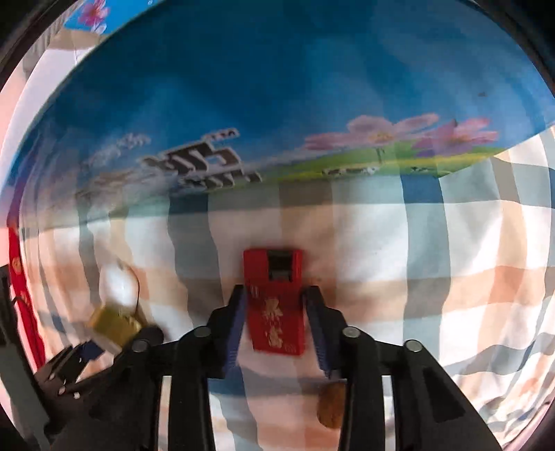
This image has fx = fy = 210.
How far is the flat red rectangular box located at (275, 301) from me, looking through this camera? Somewhere near 112 millimetres.
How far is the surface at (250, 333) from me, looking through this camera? Somewhere near 118 millimetres.
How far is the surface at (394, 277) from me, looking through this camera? Somewhere near 104 millimetres.
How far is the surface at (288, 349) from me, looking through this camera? Somewhere near 113 millimetres.
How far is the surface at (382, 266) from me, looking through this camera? Somewhere near 105 millimetres.
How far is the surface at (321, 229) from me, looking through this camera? Somewhere near 110 millimetres.
